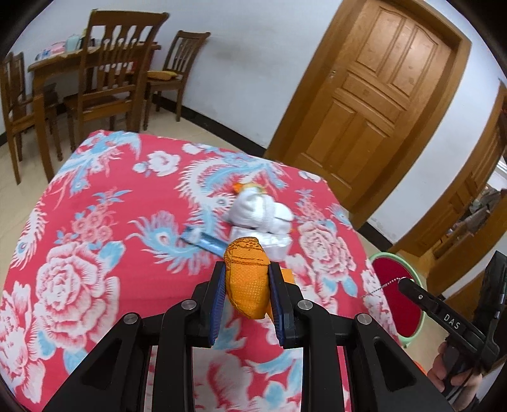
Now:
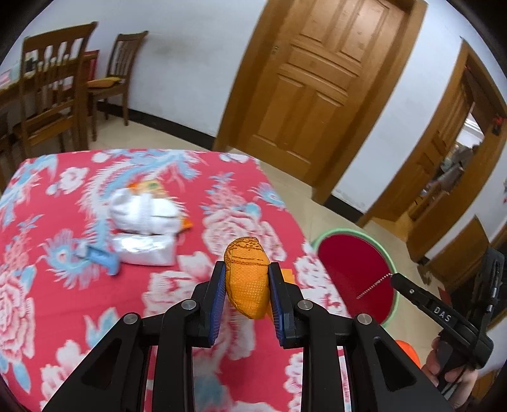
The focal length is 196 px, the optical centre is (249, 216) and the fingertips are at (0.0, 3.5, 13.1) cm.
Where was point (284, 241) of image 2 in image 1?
[354, 255]
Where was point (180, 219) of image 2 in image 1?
[290, 223]
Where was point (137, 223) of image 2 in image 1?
[260, 221]
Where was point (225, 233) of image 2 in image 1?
[314, 241]
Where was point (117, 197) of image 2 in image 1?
[250, 194]
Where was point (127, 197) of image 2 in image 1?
[254, 196]
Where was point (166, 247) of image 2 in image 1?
[285, 245]
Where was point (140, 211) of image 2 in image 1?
[265, 210]
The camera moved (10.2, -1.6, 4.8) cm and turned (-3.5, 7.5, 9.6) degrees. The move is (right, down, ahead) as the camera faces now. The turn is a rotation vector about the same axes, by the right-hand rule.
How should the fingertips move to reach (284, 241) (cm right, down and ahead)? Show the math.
Same point in image 1: (354, 255)
Lens distortion: too large to triangulate
Depth by eye ≈ 29.5 cm
Right of the camera = (x - centre x) × depth / focal length = (284 - 249) × 29.5 / 196 = 5.3 cm
Down from the camera = (y - centre y) × depth / focal length = (241 - 216) × 29.5 / 196 = 3.8 cm
Offset = (right, down, depth) - fingertips = (5.3, 3.8, 29.5) - (0.0, 3.5, 13.1) = (5.3, 0.3, 16.4) cm
If I closed now, would that point be between the fingertips? no
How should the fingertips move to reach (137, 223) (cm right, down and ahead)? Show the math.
Same point in image 1: (260, 221)
Lens distortion: too large to triangulate
Depth by eye ≈ 18.3 cm
Right of the camera ≈ -11.9 cm
Down from the camera ≈ 0.7 cm
Offset = (right, down, depth) - fingertips = (-11.9, 0.7, 18.3) - (0.0, 3.5, 13.1) = (-11.9, -2.8, 5.2) cm
If I closed now, would that point be between the fingertips? no
